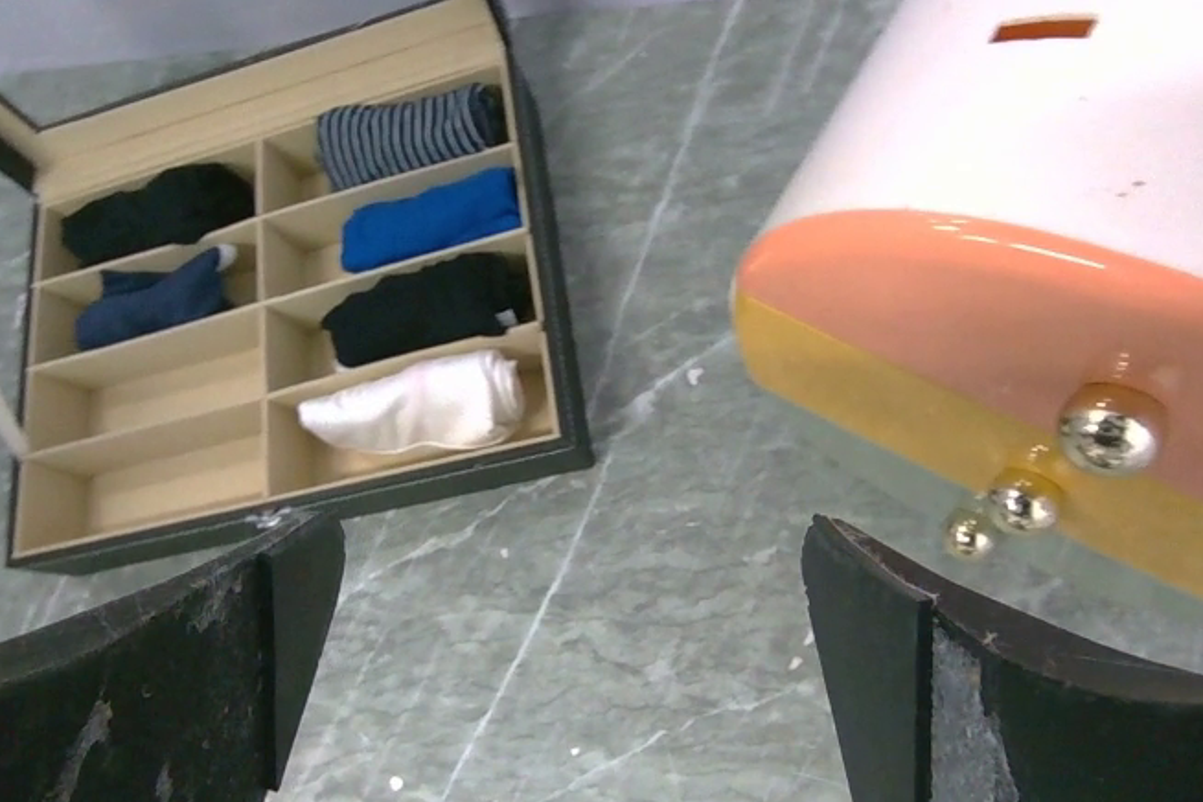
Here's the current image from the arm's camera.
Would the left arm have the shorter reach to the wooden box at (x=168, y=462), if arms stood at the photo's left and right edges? yes
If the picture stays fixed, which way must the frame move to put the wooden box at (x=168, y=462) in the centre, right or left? left
